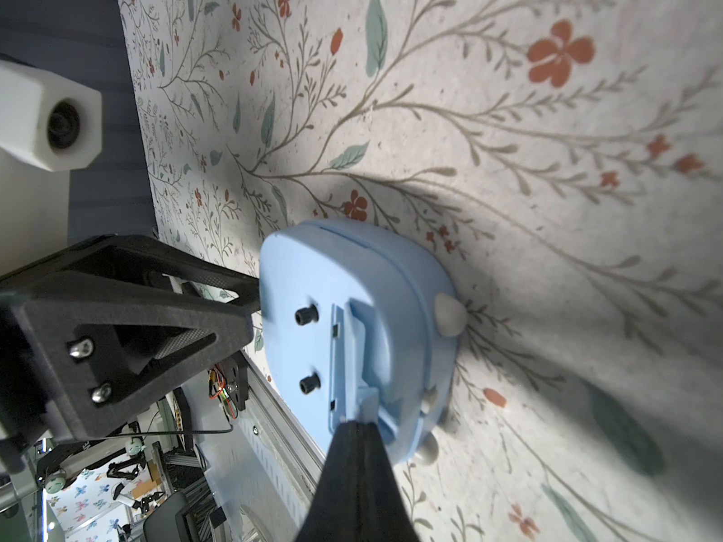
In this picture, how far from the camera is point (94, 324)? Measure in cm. 12.3 cm.
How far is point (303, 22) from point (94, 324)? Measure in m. 0.156 m.
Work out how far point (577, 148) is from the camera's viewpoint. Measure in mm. 79 mm.
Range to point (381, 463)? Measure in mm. 75 mm.
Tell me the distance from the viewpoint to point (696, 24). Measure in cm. 6.1 cm.
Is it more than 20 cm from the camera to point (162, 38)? Yes.
